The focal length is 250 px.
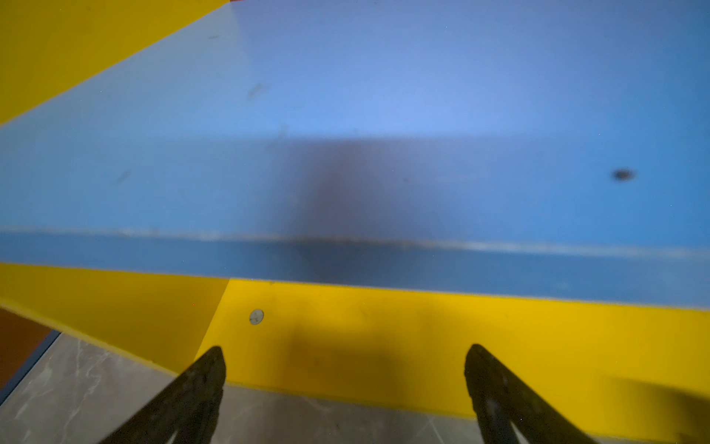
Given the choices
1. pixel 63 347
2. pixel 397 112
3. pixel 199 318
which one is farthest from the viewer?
pixel 63 347

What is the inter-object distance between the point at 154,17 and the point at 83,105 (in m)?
0.067

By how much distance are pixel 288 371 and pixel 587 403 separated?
15.7 cm

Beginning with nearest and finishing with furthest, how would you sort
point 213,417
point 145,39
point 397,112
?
1. point 397,112
2. point 213,417
3. point 145,39

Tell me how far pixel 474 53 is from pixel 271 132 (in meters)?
0.061

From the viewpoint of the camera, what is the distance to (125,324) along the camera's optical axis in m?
0.115

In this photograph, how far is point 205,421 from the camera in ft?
0.263

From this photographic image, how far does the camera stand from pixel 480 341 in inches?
5.72

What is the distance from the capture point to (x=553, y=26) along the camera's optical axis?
3.00 inches

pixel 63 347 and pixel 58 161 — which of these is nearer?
pixel 58 161

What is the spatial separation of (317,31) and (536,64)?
0.250 feet

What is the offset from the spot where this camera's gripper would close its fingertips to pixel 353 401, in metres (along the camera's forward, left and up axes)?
(0.045, -0.005, -0.045)

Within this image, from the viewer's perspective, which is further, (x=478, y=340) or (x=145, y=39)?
(x=478, y=340)

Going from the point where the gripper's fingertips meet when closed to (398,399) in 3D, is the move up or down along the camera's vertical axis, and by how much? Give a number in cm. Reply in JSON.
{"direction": "down", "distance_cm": 4.2}

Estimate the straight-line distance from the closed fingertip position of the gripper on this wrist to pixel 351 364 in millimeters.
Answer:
61

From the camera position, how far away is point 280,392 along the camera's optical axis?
0.484 feet

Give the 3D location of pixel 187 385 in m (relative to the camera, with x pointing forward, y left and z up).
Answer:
(0.072, 0.046, -0.045)

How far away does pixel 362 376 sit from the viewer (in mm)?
143

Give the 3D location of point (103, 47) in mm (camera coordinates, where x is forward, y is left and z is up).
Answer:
(100, 97, 64)

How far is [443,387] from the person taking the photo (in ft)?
0.446

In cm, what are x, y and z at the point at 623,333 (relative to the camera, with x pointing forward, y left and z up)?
(13.9, -15.5, -6.0)

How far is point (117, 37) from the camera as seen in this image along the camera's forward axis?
0.341ft

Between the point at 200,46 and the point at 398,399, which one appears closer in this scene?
the point at 200,46

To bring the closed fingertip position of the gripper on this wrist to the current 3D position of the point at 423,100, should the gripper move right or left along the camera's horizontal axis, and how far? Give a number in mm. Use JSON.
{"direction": "right", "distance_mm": 19}

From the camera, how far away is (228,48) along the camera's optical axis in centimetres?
9.7

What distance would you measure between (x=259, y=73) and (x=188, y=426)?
0.105m

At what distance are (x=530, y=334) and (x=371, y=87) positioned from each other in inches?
6.28
